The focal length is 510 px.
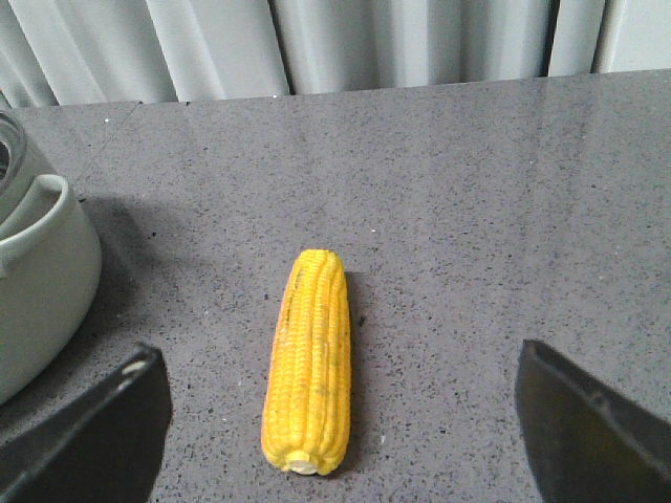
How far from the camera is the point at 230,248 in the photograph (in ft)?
1.484

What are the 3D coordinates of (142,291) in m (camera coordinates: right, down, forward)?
(-0.164, 0.043, 0.428)

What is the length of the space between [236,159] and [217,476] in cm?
33.7

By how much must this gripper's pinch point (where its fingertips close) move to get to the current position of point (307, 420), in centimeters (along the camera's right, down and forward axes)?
(-1.8, 6.4, 15.7)

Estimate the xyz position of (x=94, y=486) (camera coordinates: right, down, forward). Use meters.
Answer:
(-0.040, 0.040, 0.084)

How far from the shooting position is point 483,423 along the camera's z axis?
1.013ft

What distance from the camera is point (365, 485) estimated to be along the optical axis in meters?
0.292

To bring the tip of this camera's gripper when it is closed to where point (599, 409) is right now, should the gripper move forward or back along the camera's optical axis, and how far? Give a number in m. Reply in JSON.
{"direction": "back", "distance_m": 0.033}

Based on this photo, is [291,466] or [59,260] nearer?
[291,466]

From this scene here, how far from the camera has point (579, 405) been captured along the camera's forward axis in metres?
0.088

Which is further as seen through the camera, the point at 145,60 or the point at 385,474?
the point at 145,60

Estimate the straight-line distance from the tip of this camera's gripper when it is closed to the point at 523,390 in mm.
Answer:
39

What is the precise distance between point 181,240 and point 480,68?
0.408 m

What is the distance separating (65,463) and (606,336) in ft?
1.120

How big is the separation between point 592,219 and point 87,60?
61.1 cm

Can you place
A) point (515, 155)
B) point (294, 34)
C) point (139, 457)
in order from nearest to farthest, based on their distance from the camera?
point (139, 457), point (515, 155), point (294, 34)

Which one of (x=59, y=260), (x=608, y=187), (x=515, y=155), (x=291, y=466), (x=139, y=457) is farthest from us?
(x=515, y=155)

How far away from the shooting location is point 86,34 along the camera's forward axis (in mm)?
628

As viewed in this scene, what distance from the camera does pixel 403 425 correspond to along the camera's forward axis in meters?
0.314

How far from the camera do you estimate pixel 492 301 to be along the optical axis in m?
0.372

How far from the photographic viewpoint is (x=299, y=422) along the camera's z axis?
272 millimetres

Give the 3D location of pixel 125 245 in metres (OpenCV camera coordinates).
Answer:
(-0.197, 0.005, 0.474)

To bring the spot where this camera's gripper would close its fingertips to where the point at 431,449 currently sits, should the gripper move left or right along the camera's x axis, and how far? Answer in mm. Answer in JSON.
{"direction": "right", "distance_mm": 53}

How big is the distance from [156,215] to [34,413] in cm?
20.6

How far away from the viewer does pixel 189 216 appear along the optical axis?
49.4 cm

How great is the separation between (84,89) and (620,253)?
66.1cm

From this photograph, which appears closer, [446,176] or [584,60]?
[446,176]
